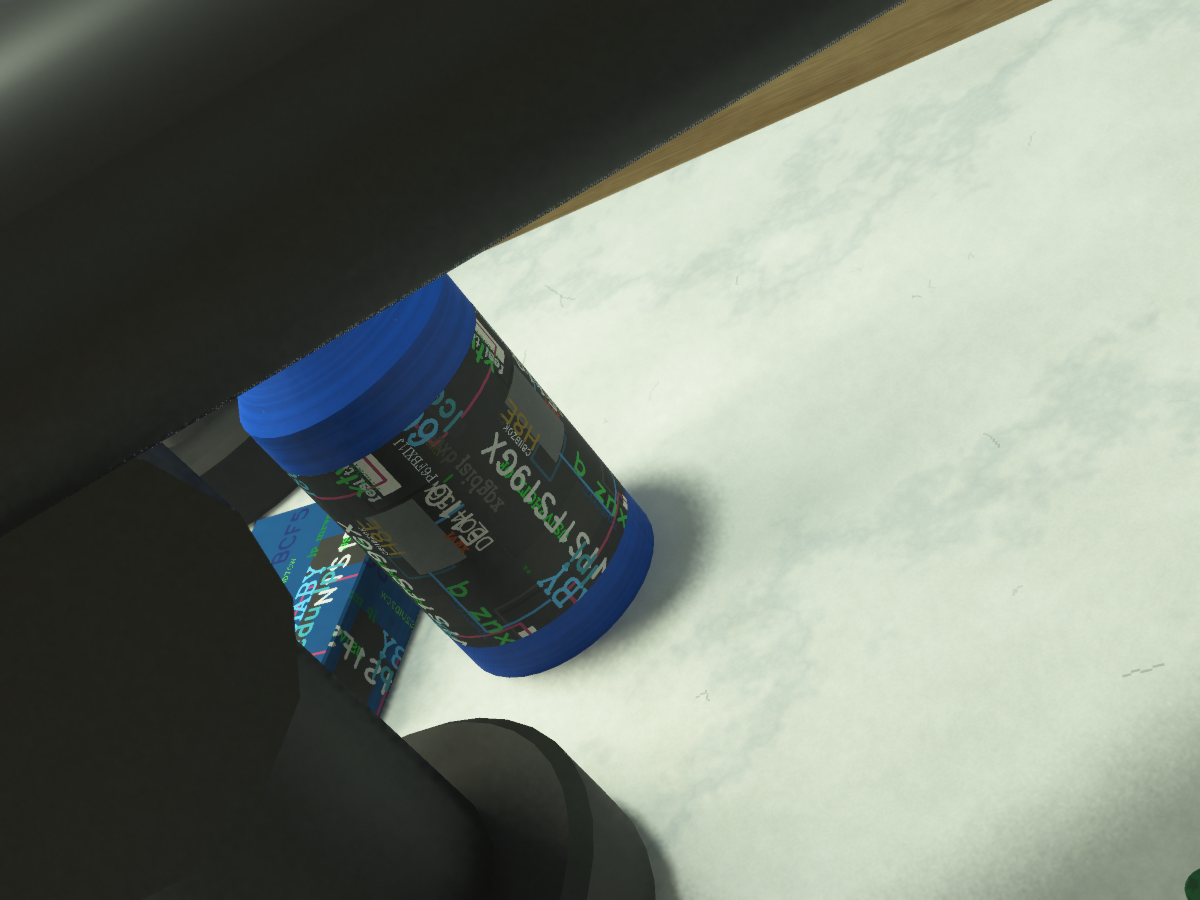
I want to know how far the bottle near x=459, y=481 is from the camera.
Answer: around 43.0 cm
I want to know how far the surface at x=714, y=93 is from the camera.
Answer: around 24.1 cm
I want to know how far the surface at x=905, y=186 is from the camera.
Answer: around 53.9 cm
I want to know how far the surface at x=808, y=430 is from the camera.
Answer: around 47.8 cm
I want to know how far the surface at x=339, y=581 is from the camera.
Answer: around 51.2 cm
